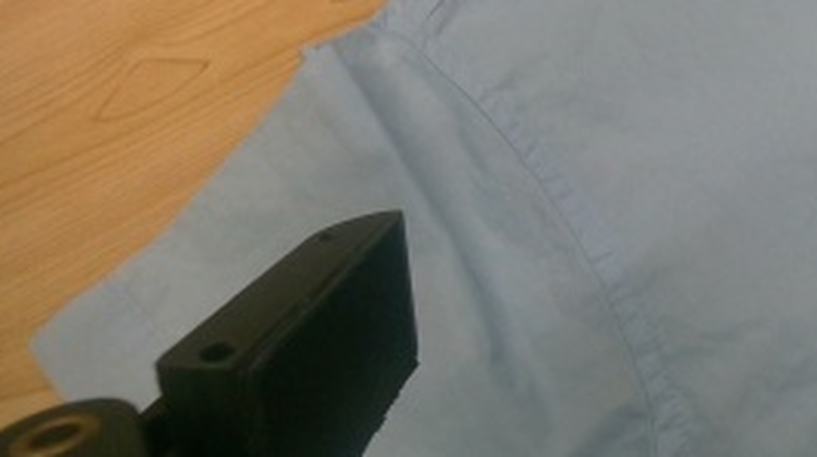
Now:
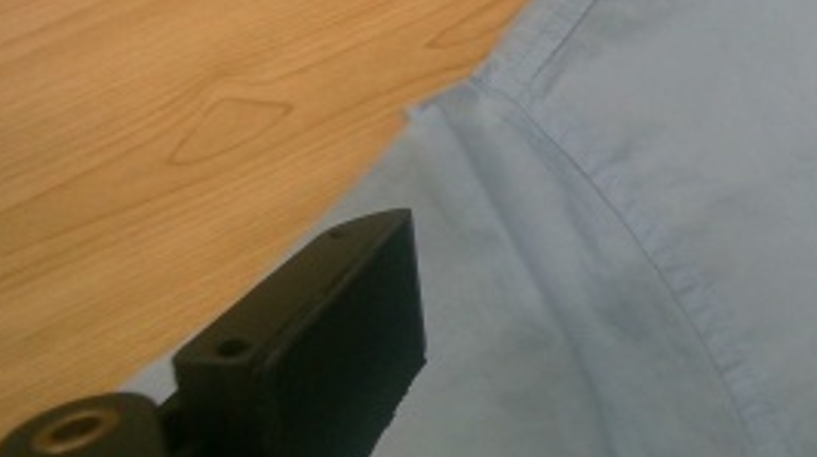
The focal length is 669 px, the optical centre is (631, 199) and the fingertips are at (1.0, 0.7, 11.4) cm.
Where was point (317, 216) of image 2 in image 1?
[229, 155]
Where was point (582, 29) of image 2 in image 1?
out of view
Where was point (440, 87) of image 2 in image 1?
[339, 31]
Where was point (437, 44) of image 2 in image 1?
out of view
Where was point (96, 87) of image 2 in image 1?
[23, 55]
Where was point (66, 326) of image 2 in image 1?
[8, 269]
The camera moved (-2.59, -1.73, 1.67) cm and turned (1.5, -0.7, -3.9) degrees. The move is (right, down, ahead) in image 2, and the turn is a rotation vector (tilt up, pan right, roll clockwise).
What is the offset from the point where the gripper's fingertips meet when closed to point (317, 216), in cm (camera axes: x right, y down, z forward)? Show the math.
In image 1: (229, 155)
Lens distortion: small
Corrected for the turn = (229, 155) rotated by (-1.5, 0.7, 3.9) degrees = (244, 146)
Disparity in x = 244 - 317 = -73 px
Pixels from centre = 244 - 631 = -387 px
Depth = (focal length * move right - pixels from centre * move ahead) / disparity = (669 * (-2.59) - (-387) * 1.67) / (-73) = (-1732.71 - (-646.29)) / (-73) = -1086.42 / (-73) = 14.9 cm
Right of the camera = (x - centre x) * depth / focal length = (317 - 631) * 14.9 / 669 = -7.0 cm
Down from the camera = (y - centre y) * depth / focal length = (216 - 199) * 14.9 / 669 = 0.4 cm
From the fingertips = (right, down, depth) - fingertips = (-7.0, 0.4, 14.9) - (1.0, 0.7, 11.4) = (-8.0, -0.3, 3.5) cm
If I closed now, would that point be between the fingertips? no
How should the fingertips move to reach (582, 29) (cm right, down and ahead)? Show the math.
In image 1: out of view, so can't triangulate
Depth by eye ≈ 17.8 cm
Right of the camera = (x - centre x) * depth / focal length = (582 - 631) * 17.8 / 669 = -1.3 cm
Down from the camera = (y - centre y) * depth / focal length = (29 - 199) * 17.8 / 669 = -4.5 cm
From the fingertips = (right, down, depth) - fingertips = (-1.3, -4.5, 17.8) - (1.0, 0.7, 11.4) = (-2.3, -5.2, 6.4) cm
If I closed now, would that point be between the fingertips? no
